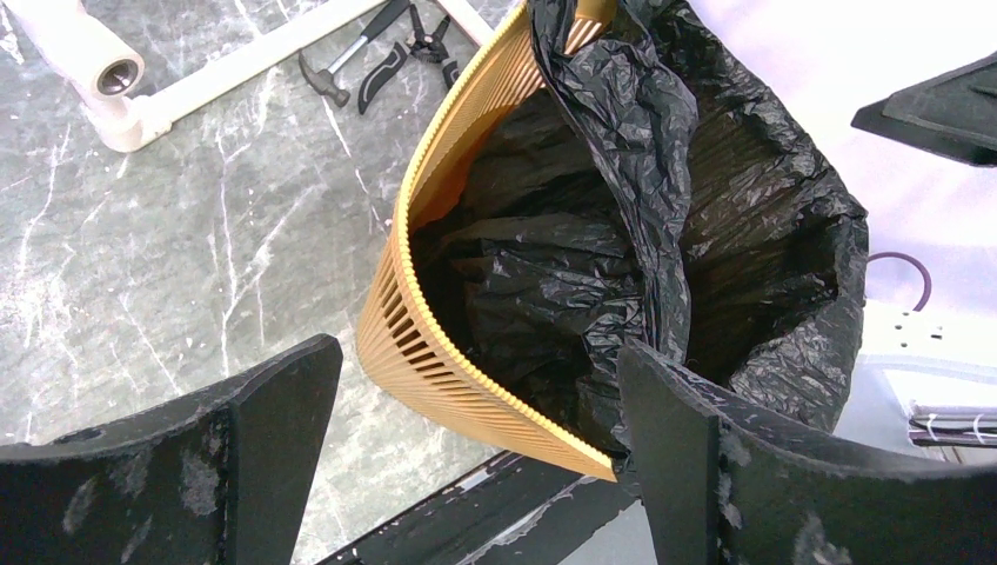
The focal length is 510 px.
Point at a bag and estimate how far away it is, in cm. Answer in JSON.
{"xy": [655, 223], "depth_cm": 20.3}
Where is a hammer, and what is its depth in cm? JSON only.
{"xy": [320, 79], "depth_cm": 50.4}
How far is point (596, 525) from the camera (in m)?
0.52
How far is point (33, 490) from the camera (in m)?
0.05
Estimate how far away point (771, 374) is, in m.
0.26
